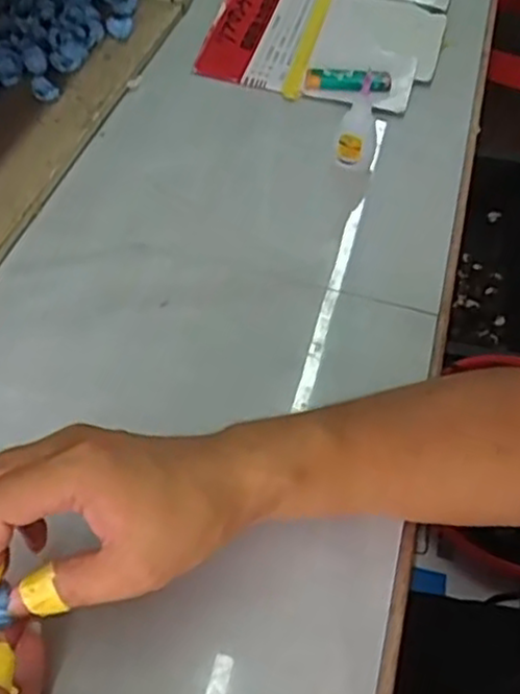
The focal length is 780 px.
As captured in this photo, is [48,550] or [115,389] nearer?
[48,550]

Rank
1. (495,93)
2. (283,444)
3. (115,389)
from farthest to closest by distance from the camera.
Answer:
(495,93)
(115,389)
(283,444)

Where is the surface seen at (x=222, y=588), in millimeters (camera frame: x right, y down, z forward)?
(-20, 132, 430)

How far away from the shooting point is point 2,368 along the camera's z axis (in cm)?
51.5

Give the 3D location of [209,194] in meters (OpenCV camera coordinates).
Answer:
(-0.045, -0.138, 0.703)

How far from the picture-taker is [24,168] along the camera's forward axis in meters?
0.596

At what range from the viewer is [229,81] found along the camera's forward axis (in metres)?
0.711

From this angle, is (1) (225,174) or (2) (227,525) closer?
(2) (227,525)

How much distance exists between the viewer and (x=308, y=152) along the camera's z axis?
698mm

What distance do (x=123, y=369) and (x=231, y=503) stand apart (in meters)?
0.176

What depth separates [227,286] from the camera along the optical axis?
0.566 metres

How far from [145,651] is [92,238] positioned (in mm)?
302

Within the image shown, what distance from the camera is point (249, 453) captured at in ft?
1.291

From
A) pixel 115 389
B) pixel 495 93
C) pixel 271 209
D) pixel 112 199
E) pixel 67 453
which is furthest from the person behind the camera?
pixel 495 93

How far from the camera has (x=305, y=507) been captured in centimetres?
41.2

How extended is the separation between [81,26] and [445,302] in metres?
0.421

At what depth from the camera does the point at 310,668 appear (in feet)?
1.370

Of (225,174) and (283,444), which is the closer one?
(283,444)

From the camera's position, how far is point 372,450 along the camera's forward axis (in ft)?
1.368

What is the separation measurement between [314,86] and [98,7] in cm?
22.3

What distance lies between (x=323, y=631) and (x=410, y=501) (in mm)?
86

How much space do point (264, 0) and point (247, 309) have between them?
0.405m

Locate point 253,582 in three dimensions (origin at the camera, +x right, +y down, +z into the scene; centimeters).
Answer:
(-0.3, 13.0, 43.4)
